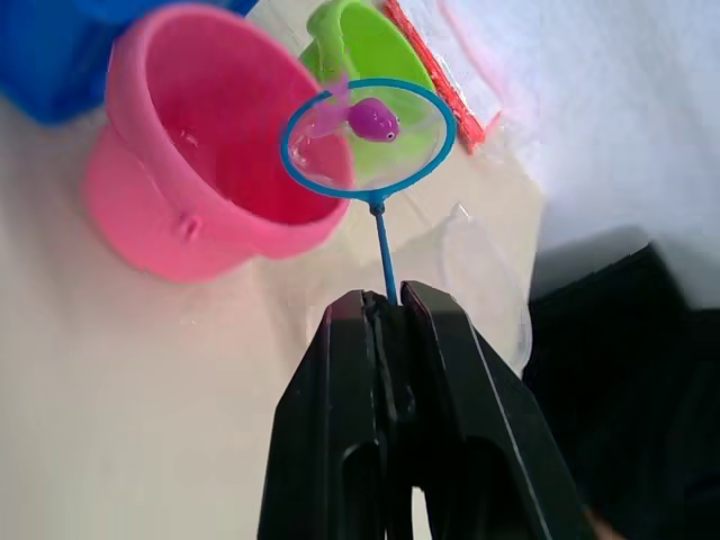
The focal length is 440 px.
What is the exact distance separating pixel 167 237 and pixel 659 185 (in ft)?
2.890

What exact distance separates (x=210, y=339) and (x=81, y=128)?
125 mm

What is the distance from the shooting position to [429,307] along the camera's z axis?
0.076m

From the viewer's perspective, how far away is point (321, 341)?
0.071m

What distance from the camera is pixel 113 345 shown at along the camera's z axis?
0.658 feet

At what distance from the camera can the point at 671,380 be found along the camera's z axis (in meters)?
0.808

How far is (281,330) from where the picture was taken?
0.264m

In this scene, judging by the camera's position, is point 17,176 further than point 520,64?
No

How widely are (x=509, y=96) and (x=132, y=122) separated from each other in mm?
651

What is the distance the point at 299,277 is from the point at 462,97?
0.424 m

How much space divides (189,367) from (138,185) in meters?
0.093

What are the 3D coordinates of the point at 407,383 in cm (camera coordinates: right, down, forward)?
(0.7, 1.8, 6.7)

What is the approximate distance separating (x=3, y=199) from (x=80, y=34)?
0.264ft

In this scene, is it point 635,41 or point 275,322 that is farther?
point 635,41

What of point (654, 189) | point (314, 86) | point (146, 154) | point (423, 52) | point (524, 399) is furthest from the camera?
point (654, 189)

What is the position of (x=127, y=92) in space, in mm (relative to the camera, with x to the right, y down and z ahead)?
(-81, -61, 152)

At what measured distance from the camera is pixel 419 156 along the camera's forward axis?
7.20 inches

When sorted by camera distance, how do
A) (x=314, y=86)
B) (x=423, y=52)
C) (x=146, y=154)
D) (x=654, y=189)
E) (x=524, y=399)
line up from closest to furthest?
(x=524, y=399) → (x=146, y=154) → (x=314, y=86) → (x=423, y=52) → (x=654, y=189)

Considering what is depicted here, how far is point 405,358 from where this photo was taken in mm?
72

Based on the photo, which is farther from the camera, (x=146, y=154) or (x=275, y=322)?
(x=275, y=322)

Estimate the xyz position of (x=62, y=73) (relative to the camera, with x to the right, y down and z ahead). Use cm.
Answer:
(-12.9, -8.4, 18.9)

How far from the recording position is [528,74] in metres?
0.699

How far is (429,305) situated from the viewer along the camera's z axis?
7.7cm
